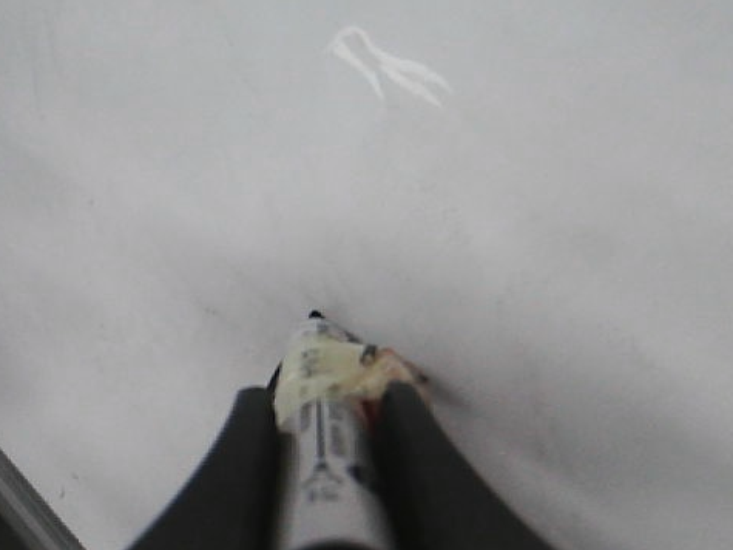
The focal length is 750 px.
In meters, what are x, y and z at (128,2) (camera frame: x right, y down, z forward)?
(-0.073, -0.084, 0.227)

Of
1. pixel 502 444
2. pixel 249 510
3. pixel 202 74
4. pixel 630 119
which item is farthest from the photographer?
pixel 202 74

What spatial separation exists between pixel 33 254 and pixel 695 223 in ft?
0.726

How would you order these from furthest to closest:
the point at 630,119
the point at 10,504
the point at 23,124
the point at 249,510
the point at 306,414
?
the point at 10,504, the point at 23,124, the point at 630,119, the point at 306,414, the point at 249,510

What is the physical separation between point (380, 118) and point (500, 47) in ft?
0.111

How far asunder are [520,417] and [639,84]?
7.6 centimetres

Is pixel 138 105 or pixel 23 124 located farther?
pixel 23 124

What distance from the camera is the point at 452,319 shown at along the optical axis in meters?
0.180

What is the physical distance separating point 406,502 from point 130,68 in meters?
0.187

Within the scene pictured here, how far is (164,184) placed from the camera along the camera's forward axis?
8.95 inches

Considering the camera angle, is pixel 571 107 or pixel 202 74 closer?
pixel 571 107

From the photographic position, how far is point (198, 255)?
22.4 centimetres

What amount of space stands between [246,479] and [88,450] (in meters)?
0.202

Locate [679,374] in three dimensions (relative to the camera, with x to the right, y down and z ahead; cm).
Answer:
(6.1, 1.9, 15.3)

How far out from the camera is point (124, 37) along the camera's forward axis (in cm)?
23.0

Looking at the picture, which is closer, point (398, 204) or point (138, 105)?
point (398, 204)

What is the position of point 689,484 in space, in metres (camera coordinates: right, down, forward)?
(0.064, 0.041, 0.156)

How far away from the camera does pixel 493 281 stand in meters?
0.173

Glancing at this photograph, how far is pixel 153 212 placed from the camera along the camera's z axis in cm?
23.1

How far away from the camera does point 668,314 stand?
0.501 ft

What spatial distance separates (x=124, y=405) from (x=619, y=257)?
169mm

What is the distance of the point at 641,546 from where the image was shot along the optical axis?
0.535 feet

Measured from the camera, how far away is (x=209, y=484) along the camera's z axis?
0.280 feet
